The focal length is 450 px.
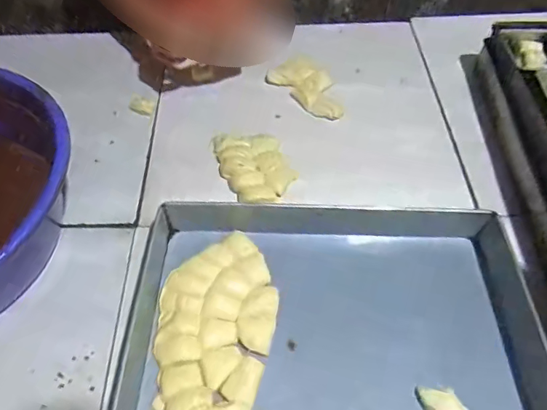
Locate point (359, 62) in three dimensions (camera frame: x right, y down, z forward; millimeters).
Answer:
(162, -270, 857)

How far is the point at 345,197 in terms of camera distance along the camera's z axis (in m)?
0.80

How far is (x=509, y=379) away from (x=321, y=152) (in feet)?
1.48

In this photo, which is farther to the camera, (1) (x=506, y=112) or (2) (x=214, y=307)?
(1) (x=506, y=112)

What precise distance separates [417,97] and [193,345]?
0.57 metres

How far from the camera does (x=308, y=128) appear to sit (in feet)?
2.69

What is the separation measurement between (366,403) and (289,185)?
32.1 centimetres

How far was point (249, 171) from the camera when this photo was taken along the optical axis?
692 mm

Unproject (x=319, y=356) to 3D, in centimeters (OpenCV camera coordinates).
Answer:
(5.5, 18.2, 54.3)

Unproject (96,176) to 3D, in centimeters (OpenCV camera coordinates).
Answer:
(-27.7, -4.5, 69.2)

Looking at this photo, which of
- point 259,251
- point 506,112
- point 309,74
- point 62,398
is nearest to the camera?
point 62,398

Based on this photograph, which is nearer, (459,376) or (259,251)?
(459,376)

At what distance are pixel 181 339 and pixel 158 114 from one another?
42.6 cm

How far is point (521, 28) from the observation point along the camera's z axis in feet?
2.61

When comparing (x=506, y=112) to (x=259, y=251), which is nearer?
(x=259, y=251)

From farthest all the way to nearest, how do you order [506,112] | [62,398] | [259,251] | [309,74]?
[309,74], [506,112], [259,251], [62,398]

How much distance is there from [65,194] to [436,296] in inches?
20.96

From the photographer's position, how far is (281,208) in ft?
2.06

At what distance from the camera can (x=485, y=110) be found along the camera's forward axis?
0.79 m

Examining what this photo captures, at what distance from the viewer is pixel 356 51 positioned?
0.87 m

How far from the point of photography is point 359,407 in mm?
510

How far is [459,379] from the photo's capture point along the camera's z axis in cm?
52.3

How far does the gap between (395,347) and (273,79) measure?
522mm
